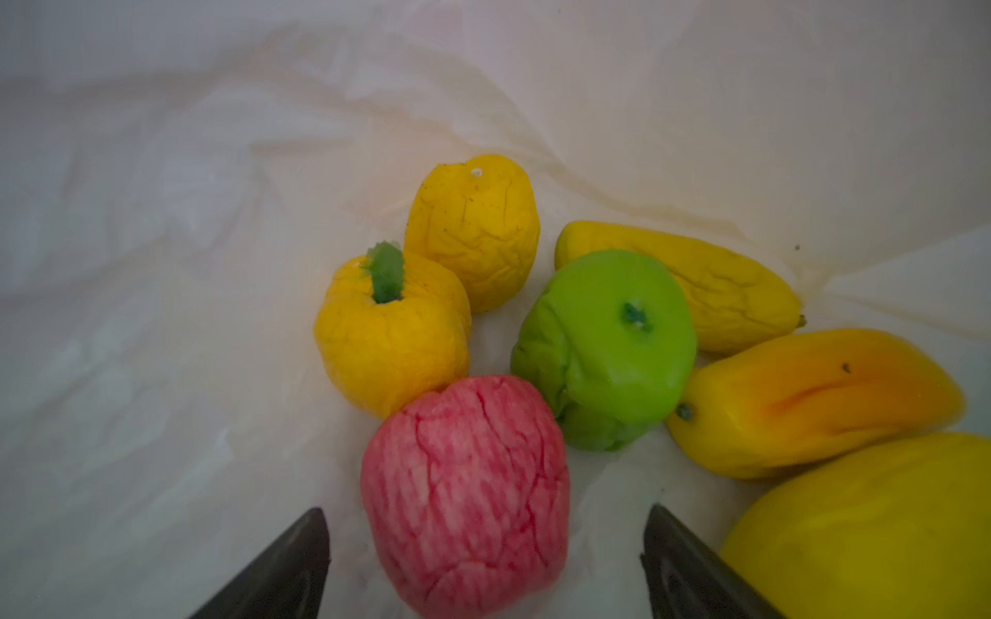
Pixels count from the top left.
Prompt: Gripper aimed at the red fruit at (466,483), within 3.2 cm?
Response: Yes.

